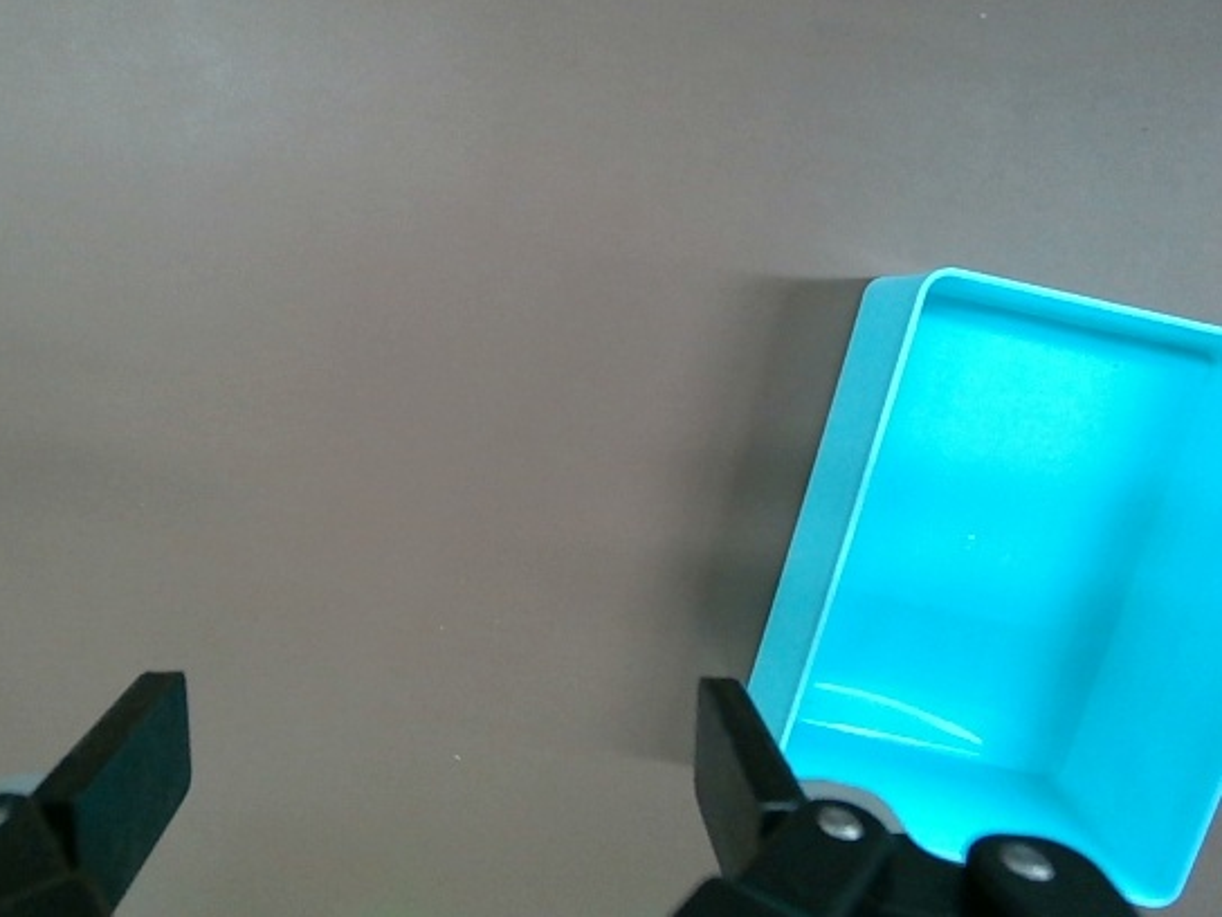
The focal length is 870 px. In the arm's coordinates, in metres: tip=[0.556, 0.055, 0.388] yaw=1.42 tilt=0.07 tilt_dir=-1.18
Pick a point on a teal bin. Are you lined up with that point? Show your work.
Teal bin: at (830, 515)
Going straight down, the gripper lands at: (521, 381)
Error right in the picture ≈ 0.175 m
Error up in the picture ≈ -0.066 m
Picture right, in the arm's axes = (cos(yaw), sin(yaw)) = (cos(1.42), sin(1.42)) = (0.150, 0.989)
Picture up, in the arm's axes = (-sin(yaw), cos(yaw)) = (-0.989, 0.150)
Move = error right × picture right + error up × picture up = 0.175 × (0.150, 0.989) + (-0.066) × (-0.989, 0.150) = (0.092, 0.163) m
Goal = tip + move = (0.556, 0.055) + (0.092, 0.163) = (0.648, 0.218) m
Length of the move = √(0.092² + 0.163²) = 0.187 m
Lined up (within 0.02 m)? 0.187 ≥ 0.02, so no
